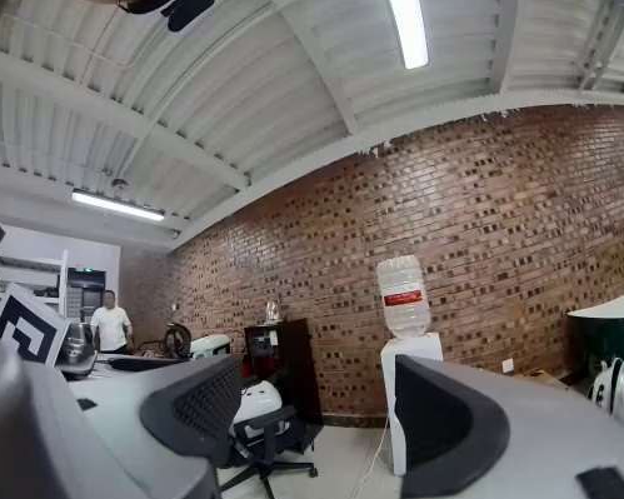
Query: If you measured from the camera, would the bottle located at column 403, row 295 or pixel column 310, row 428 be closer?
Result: bottle located at column 403, row 295
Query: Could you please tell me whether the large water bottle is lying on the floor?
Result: No, it isn't.
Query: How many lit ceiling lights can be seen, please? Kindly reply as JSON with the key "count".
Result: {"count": 2}
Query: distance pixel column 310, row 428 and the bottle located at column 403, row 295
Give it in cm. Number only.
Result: 130.3
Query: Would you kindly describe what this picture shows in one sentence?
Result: A wide-angle view of an indoor room with a brick wall and a white ridged ceiling, showing a large water bottle upside down on a white dispenser, an office chair, a dark cabinet and a person in a white shirt in the background.
